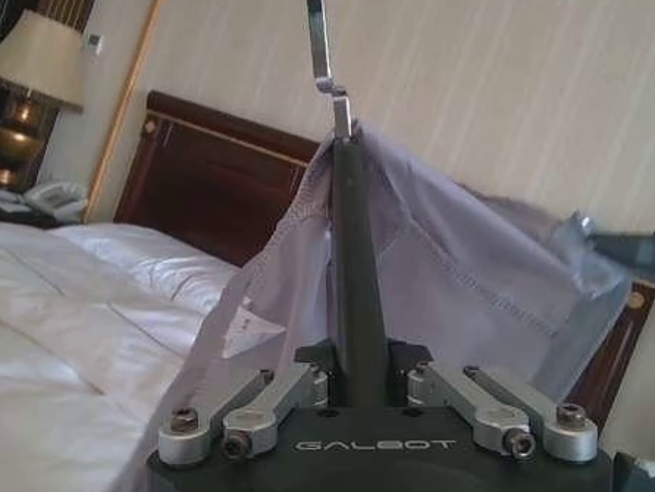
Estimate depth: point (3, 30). Depth: 329.7 cm.
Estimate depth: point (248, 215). Depth: 212.0 cm.
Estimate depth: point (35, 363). Depth: 98.3 cm.
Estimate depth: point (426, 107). Depth: 193.4 cm.
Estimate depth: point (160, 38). Depth: 241.6 cm.
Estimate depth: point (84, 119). Depth: 256.8 cm.
